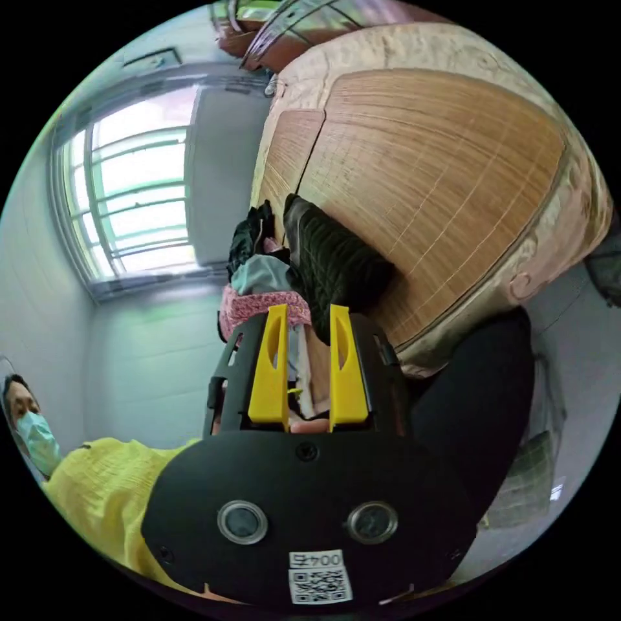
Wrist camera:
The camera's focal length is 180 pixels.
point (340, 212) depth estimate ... 427 mm
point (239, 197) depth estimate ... 1706 mm
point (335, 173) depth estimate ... 408 mm
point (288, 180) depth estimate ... 641 mm
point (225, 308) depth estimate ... 846 mm
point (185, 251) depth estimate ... 2126 mm
